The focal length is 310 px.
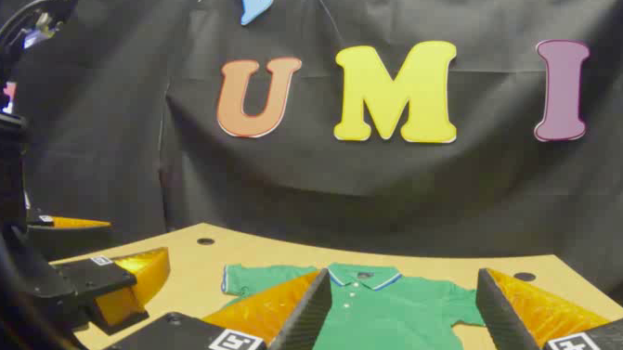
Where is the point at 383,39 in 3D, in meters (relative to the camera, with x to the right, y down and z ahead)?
(0.188, -0.443, 0.756)

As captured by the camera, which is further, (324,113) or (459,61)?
(324,113)

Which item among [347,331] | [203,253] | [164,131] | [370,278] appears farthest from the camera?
[164,131]

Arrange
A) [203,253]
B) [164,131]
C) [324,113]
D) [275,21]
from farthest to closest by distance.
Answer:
1. [164,131]
2. [275,21]
3. [324,113]
4. [203,253]

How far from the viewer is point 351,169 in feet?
2.746

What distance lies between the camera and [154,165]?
1.059 metres

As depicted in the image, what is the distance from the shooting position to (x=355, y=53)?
2.648ft

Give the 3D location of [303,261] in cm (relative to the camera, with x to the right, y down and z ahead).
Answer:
(-3.4, 25.6, 75.9)

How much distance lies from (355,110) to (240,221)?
0.586 m

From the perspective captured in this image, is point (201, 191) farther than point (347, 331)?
Yes

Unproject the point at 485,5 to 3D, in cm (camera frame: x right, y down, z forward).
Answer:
(44.8, -54.2, 59.1)

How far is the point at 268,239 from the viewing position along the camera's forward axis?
3.013 feet

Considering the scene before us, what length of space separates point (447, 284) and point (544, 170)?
41.5cm

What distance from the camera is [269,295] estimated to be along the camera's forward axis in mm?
132

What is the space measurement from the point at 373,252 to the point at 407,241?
11.2 cm

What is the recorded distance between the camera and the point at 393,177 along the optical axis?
30.73 inches

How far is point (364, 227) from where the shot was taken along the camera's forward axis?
2.811 ft

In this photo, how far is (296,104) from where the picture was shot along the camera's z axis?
907 mm

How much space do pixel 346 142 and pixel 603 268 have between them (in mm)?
854

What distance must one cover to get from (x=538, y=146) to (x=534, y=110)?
0.347 feet

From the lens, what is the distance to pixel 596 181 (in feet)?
1.624

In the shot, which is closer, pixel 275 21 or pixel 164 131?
pixel 275 21

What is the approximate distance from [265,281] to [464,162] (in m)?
0.591
